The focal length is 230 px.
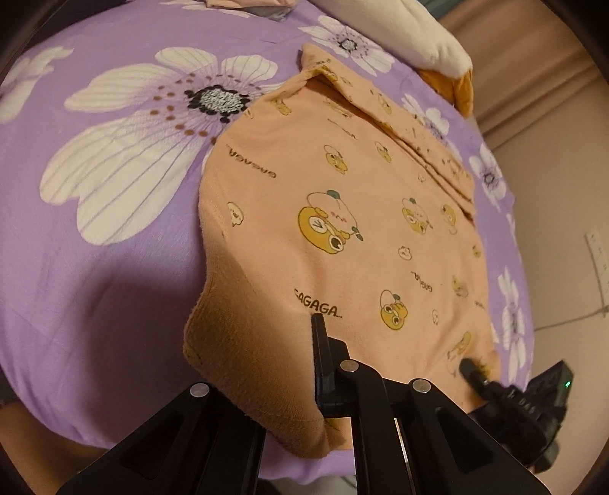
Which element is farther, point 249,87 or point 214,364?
point 249,87

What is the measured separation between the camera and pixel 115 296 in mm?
71

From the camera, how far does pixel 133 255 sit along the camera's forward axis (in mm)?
78

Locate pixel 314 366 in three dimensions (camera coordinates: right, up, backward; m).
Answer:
(0.004, -0.039, -0.082)

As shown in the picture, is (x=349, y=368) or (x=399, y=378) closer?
(x=349, y=368)

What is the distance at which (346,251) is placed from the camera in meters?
0.13

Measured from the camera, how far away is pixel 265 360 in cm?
6.7

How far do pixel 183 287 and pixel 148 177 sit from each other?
55mm

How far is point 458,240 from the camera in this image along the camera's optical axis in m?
0.23

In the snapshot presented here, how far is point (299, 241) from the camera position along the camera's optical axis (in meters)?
0.11

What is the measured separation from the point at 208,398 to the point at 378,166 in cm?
20.4

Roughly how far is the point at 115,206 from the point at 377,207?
160mm

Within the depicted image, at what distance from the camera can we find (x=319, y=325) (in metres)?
0.10

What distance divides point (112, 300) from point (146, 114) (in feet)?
0.36

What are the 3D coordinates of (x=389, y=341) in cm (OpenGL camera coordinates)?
(4.9, -4.5, -12.2)

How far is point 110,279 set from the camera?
7.1cm

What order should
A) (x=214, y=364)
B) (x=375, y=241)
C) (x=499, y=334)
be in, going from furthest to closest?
1. (x=499, y=334)
2. (x=375, y=241)
3. (x=214, y=364)

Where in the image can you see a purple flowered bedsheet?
[95, 266]
